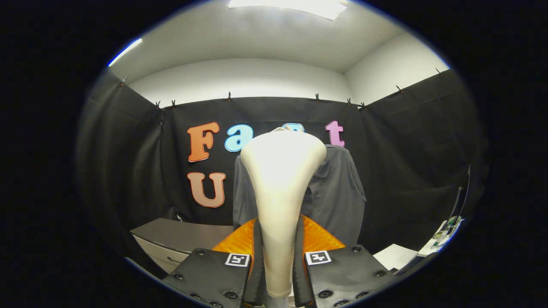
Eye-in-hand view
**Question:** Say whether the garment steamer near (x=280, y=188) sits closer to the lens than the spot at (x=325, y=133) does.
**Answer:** yes

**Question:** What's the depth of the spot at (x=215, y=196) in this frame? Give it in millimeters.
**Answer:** 1000mm

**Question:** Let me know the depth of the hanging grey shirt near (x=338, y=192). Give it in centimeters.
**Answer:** 41cm

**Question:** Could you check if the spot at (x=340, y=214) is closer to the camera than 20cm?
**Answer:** no

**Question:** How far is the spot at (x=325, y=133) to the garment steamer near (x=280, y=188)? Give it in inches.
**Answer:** 46in

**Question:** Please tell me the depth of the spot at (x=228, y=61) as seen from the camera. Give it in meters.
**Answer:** 1.53m

